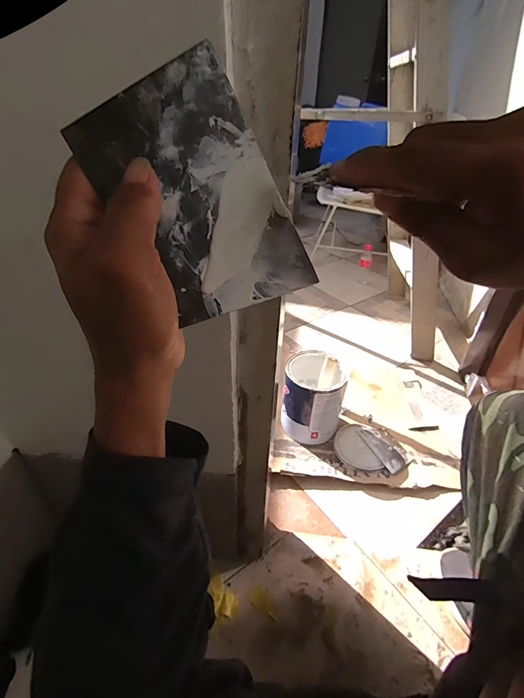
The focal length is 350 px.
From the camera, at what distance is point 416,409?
3.783ft

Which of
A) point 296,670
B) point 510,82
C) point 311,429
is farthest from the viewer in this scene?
point 510,82

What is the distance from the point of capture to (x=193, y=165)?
0.198 metres

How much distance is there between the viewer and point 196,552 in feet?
0.790

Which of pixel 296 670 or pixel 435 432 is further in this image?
pixel 435 432

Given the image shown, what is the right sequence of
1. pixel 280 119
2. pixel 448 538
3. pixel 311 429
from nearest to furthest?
pixel 280 119 → pixel 448 538 → pixel 311 429

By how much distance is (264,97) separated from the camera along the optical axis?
262 millimetres

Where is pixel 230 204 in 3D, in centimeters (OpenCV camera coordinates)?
(-1.8, -8.5, 20.7)

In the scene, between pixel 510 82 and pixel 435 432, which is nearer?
pixel 435 432

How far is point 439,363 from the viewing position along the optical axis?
54.73 inches

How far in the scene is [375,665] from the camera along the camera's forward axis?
0.588 metres

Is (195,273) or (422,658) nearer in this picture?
(195,273)

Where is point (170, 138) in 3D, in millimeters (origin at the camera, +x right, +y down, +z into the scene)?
(-50, -116, 192)

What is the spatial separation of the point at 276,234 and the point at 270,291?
1.39 inches

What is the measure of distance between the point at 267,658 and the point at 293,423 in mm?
524

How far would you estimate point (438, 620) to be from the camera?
0.641m

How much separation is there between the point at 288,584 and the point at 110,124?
0.762 m

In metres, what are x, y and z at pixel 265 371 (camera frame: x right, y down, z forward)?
(0.005, 0.027, 0.421)

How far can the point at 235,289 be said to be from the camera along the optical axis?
0.695 ft

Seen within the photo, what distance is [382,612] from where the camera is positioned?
0.645 m

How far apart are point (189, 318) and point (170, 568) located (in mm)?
155

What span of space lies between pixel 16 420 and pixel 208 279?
1.659 ft

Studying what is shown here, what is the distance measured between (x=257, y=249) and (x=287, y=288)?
3.1cm
